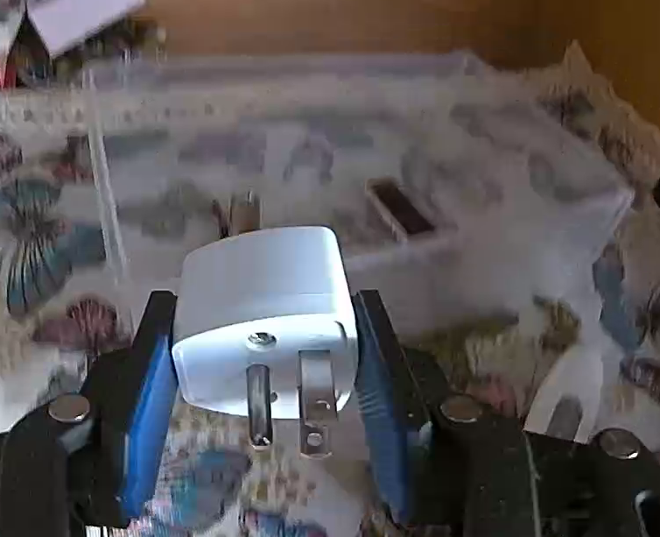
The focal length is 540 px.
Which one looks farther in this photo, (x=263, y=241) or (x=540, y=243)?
(x=540, y=243)

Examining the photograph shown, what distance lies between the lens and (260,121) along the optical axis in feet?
1.179

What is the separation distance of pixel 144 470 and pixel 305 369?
0.120ft

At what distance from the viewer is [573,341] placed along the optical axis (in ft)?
0.898

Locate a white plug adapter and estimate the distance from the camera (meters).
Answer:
(263, 315), 0.098 meters

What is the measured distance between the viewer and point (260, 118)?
0.361 meters

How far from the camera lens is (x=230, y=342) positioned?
0.325ft

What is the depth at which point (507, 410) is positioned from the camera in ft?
0.775

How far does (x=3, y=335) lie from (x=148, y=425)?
16.4 centimetres

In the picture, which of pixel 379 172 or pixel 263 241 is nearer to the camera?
pixel 263 241

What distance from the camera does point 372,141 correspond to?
0.374 m

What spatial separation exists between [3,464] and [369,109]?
38.1cm

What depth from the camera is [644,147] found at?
428 millimetres

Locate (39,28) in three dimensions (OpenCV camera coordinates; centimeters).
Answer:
(-17.4, -14.0, 26.5)

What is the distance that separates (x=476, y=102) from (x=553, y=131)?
76 mm

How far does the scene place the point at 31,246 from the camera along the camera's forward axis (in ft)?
0.769

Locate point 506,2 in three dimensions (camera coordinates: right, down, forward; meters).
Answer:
(0.193, -0.268, 0.492)

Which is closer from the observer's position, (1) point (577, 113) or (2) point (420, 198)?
(2) point (420, 198)
